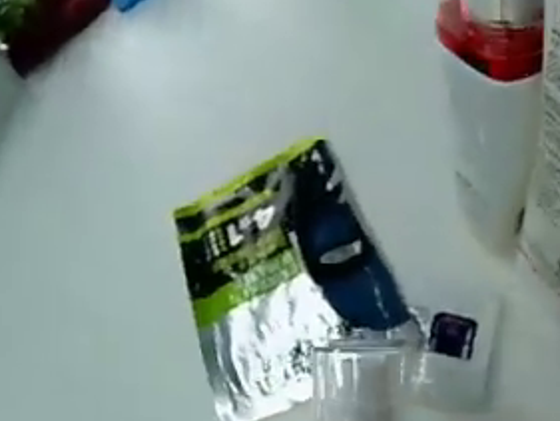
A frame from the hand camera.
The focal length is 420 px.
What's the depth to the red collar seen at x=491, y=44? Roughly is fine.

11 cm

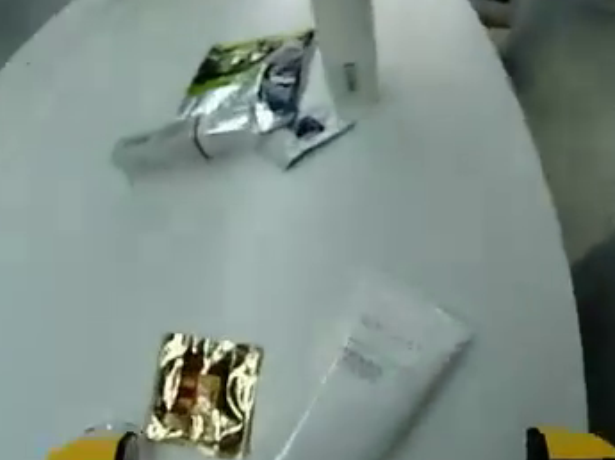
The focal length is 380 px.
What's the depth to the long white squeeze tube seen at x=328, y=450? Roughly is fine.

14 cm

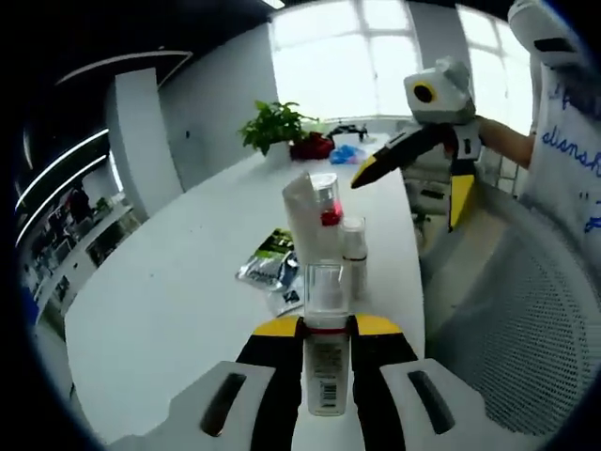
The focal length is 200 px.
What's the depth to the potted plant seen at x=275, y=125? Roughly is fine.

84 cm

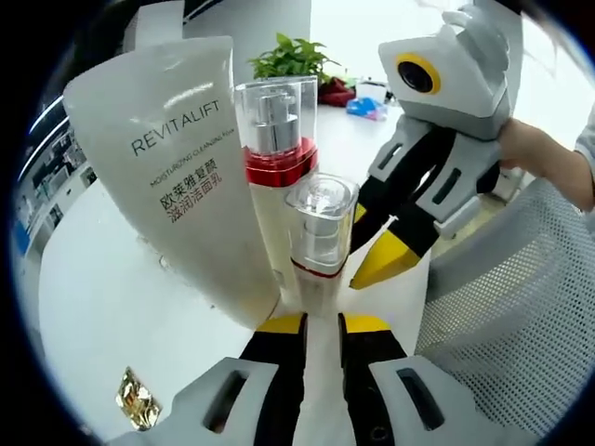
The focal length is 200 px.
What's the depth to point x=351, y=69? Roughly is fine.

151 cm

